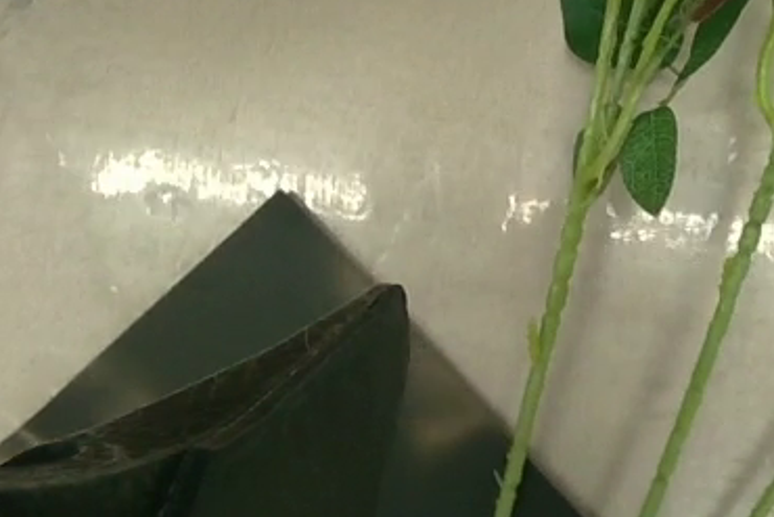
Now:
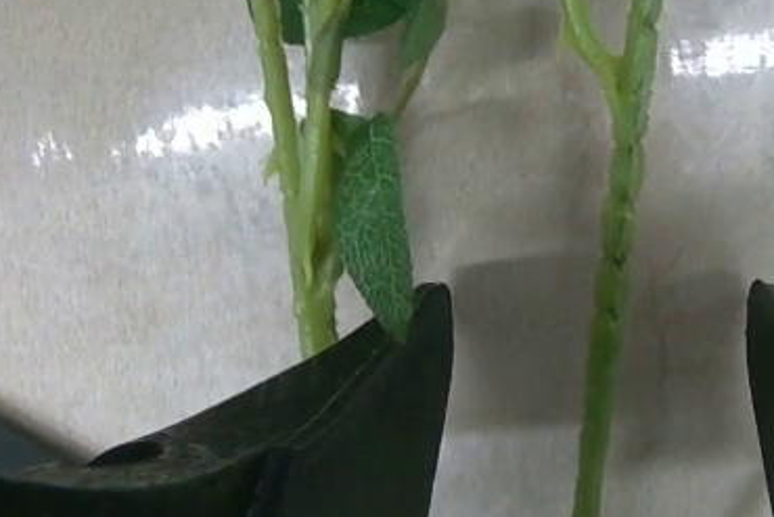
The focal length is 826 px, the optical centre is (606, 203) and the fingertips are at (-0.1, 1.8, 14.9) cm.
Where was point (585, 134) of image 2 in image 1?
[741, 160]
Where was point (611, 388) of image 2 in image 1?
[729, 315]
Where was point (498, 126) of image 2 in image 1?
[688, 145]
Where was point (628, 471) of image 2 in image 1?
[718, 382]
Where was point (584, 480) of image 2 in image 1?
[693, 386]
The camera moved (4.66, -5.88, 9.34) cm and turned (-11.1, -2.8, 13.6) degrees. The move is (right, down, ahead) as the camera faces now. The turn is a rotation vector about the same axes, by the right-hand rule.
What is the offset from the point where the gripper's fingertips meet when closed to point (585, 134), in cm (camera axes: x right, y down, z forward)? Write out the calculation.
Same point in image 1: (741, 160)
Lens distortion: small
Corrected for the turn = (741, 160) rotated by (11.1, 2.8, -13.6) degrees = (754, -41)
Shift in y = -41 - 134 = -175 px
Pixels from centre = -41 - 203 = -244 px
Depth = (focal length × move down - pixels from centre × move ahead) / shift = (826 × (-5.88) - (-244) × 9.34) / (-175) = (-4856.88 - (-2278.96)) / (-175) = -2577.92 / (-175) = 14.7 cm
Right of the camera = (x - centre x) × depth / focal length = (585 - 606) × 14.7 / 826 = -0.4 cm
Down from the camera = (y - centre y) × depth / focal length = (134 - 203) × 14.7 / 826 = -1.2 cm
Offset = (right, down, depth) - fingertips = (-0.4, -1.2, 14.7) - (-0.1, 1.8, 14.9) = (-0.3, -3.0, -0.2) cm
Between the fingers? no
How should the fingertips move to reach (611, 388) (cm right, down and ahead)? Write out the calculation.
Same point in image 1: (729, 315)
Lens distortion: small
Corrected for the turn = (729, 315) rotated by (11.1, 2.8, -13.6) degrees = (774, 119)
Shift in y = 119 - 388 = -269 px
Pixels from centre = 119 - 203 = -84 px
Depth = (focal length × move down - pixels from centre × move ahead) / shift = (826 × (-5.88) - (-84) × 9.34) / (-269) = (-4856.88 - (-784.56)) / (-269) = -4072.32 / (-269) = 15.1 cm
Right of the camera = (x - centre x) × depth / focal length = (611 - 606) × 15.1 / 826 = 0.1 cm
Down from the camera = (y - centre y) × depth / focal length = (388 - 203) × 15.1 / 826 = 3.4 cm
Offset = (right, down, depth) - fingertips = (0.1, 3.4, 15.1) - (-0.1, 1.8, 14.9) = (0.2, 1.6, 0.2) cm
Between the fingers? maybe
